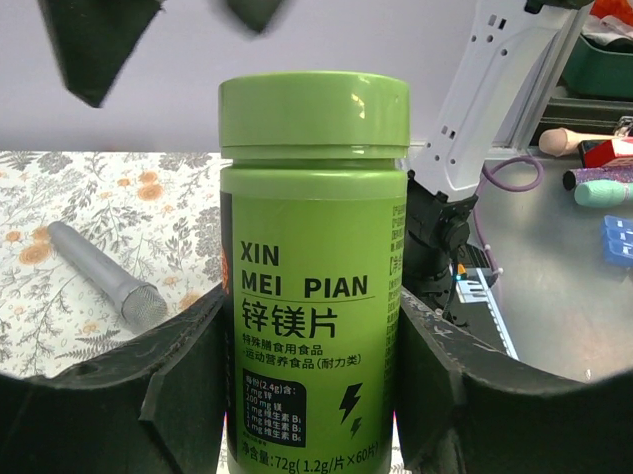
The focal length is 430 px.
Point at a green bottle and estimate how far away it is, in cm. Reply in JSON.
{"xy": [313, 124], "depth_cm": 8.8}
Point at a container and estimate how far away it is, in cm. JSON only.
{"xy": [602, 73], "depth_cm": 75.6}
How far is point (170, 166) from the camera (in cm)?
73.4
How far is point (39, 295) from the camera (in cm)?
53.5
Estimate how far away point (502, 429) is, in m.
0.053
